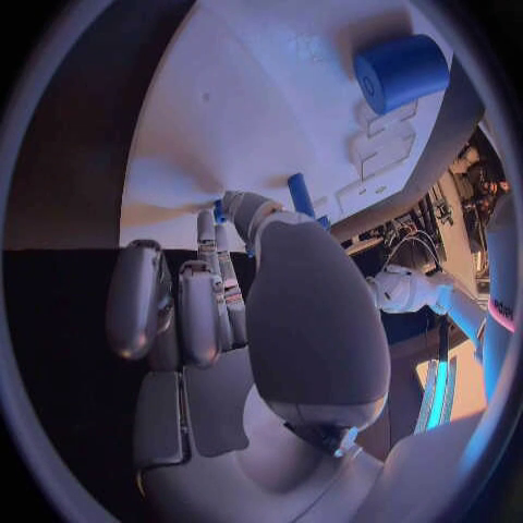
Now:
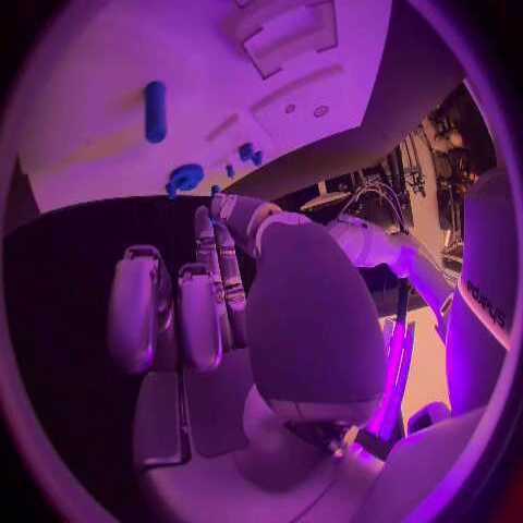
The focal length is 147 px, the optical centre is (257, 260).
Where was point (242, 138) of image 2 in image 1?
[323, 213]
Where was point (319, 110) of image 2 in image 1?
[379, 189]
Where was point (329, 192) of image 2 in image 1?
[363, 239]
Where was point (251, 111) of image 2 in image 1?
[335, 195]
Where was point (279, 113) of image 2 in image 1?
[354, 195]
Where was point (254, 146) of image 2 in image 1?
[327, 217]
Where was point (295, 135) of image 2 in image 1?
[357, 206]
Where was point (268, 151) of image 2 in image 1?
[334, 219]
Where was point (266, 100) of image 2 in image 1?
[350, 188]
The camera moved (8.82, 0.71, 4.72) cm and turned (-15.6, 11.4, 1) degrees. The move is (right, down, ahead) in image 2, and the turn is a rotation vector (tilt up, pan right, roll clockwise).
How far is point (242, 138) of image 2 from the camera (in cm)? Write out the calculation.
Same point in image 1: (323, 213)
Lens distortion: too large to triangulate
Depth by eye ~ 18.5 cm
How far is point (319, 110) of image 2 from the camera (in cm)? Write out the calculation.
Same point in image 1: (379, 189)
Lens distortion: too large to triangulate
Depth by eye ~ 15.2 cm
